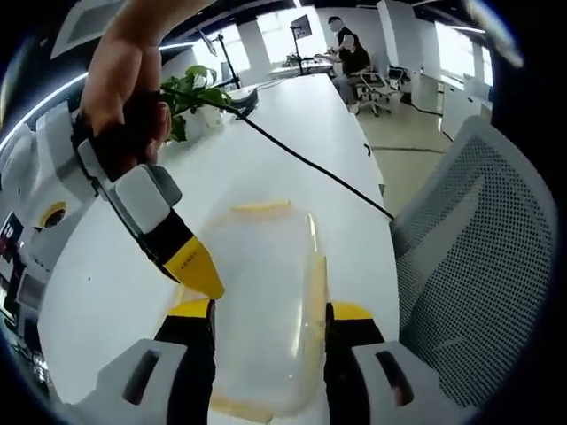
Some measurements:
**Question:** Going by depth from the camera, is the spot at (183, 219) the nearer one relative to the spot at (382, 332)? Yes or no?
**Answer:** no

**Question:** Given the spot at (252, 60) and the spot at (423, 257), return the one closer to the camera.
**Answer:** the spot at (423, 257)

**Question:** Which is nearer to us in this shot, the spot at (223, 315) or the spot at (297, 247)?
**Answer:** the spot at (223, 315)

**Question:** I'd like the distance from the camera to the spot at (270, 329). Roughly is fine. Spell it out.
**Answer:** seventeen centimetres

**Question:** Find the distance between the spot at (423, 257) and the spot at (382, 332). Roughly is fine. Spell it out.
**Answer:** ten centimetres

